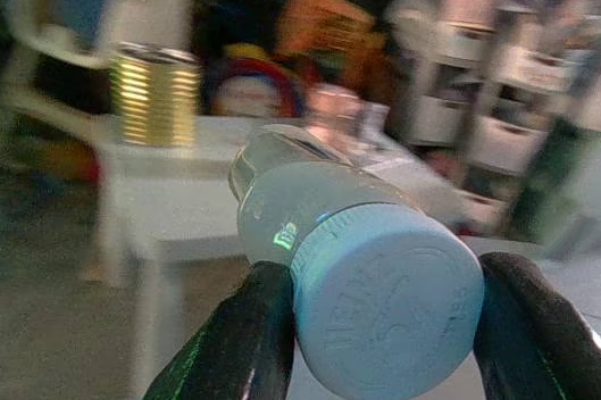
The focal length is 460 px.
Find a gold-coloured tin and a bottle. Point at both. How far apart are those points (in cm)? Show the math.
Gold-coloured tin: pixel (155, 94), depth: about 88.3 cm
Bottle: pixel (356, 288), depth: about 8.4 cm
Difference in the image plane: about 49.9 cm
Depth difference = 88.3 - 8.4 = 79.9 cm
Distance = sqrt(difference in the image plane^2 + depth difference^2) = sqrt(49.9^2 + 79.9^2) = 94.2 cm
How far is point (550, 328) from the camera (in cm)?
6.9
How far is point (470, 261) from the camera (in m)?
0.089
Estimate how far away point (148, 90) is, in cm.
87.7
